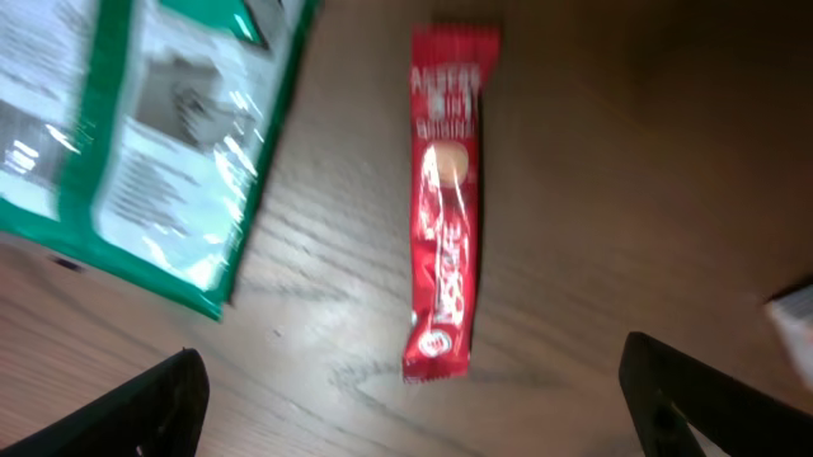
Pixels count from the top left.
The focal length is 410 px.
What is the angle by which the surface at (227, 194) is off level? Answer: 7°.
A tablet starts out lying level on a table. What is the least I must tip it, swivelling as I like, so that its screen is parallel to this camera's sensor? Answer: 18°.
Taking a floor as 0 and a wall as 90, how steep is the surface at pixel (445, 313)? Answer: 8°.
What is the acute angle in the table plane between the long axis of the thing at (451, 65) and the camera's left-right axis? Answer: 88°.
